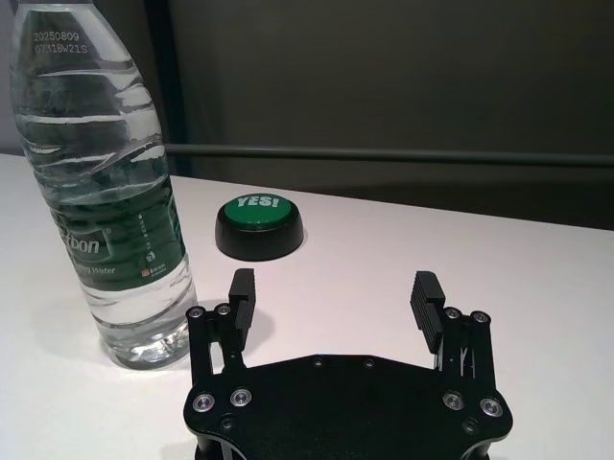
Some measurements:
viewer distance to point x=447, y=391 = 11 centimeters
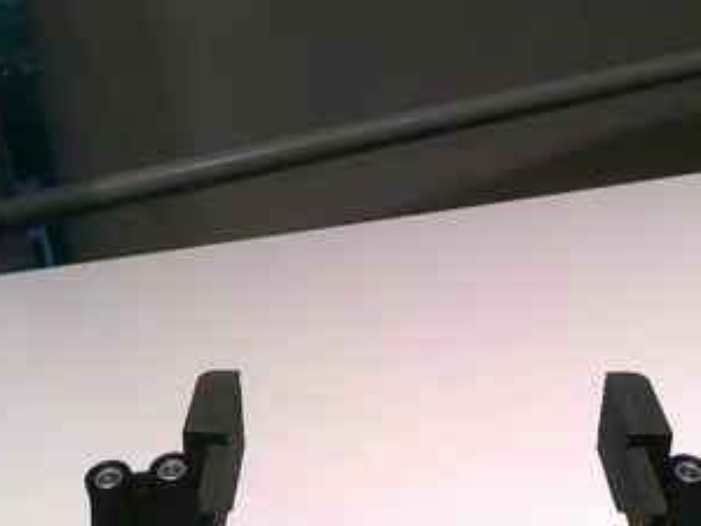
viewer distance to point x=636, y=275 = 41 centimeters
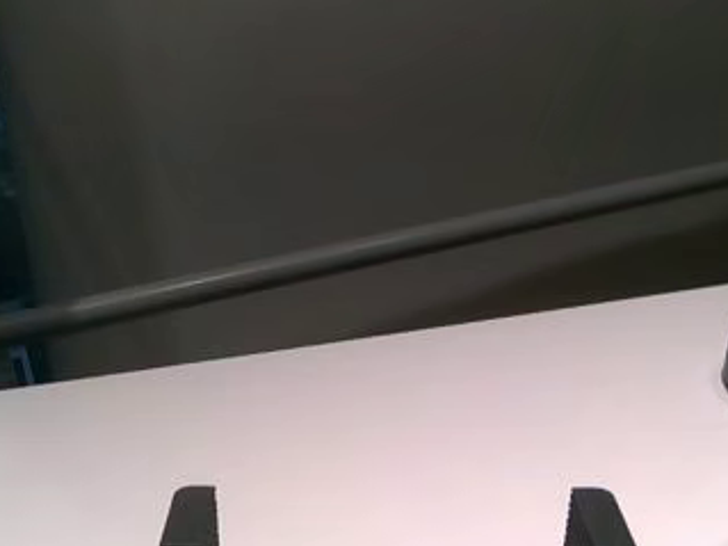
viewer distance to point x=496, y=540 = 32 centimeters
